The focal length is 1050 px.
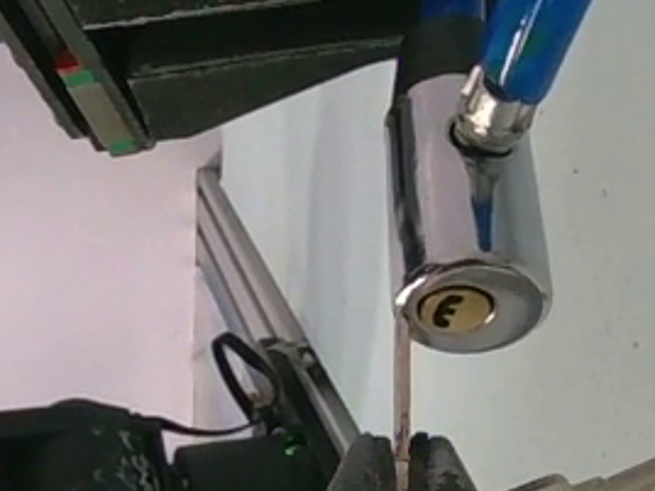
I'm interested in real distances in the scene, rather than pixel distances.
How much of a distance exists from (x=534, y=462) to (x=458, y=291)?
6.39 inches

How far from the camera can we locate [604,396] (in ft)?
0.863

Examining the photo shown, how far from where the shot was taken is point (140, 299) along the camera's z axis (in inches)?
31.07

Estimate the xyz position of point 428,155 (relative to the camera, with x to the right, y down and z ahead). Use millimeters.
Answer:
(16, -14, 167)

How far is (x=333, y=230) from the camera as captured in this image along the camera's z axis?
47.2 centimetres

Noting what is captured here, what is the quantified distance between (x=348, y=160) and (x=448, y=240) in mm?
293

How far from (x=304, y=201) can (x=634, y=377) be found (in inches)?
11.10

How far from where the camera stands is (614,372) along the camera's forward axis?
0.259m

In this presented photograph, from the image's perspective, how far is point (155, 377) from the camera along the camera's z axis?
825 millimetres

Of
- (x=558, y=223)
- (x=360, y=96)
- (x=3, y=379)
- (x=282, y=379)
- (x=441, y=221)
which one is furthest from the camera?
(x=3, y=379)

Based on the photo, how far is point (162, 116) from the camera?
0.233 metres

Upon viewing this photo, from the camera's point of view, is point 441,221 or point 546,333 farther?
point 546,333

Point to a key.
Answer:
(404, 401)

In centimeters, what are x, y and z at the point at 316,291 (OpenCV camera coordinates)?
(-0.4, 2.3, 50.5)

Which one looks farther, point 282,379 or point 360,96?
point 282,379

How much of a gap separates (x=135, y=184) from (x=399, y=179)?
595 millimetres

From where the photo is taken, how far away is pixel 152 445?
471mm

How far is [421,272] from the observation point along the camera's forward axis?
0.514 feet
